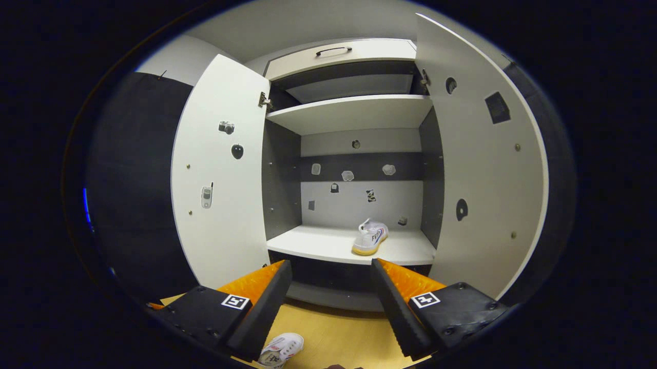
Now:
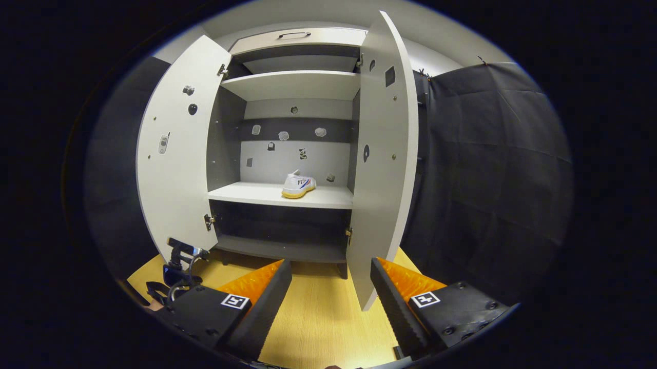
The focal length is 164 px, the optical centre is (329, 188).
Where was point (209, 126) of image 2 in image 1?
[262, 170]
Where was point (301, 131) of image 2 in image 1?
[366, 170]
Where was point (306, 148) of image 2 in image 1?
[374, 189]
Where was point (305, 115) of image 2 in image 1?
[369, 150]
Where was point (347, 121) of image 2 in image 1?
[417, 154]
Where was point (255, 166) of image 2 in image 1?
[318, 210]
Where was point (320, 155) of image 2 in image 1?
[390, 196]
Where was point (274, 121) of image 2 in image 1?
[335, 158]
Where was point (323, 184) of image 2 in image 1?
[395, 229]
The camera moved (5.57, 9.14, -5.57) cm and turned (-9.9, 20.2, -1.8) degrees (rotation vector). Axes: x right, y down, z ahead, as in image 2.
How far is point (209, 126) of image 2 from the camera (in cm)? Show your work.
In image 1: (262, 170)
Lens distortion: too large to triangulate
Estimated depth ≈ 38.8 cm
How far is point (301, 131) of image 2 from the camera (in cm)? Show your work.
In image 1: (366, 170)
Lens distortion: too large to triangulate
Estimated depth ≈ 66.5 cm
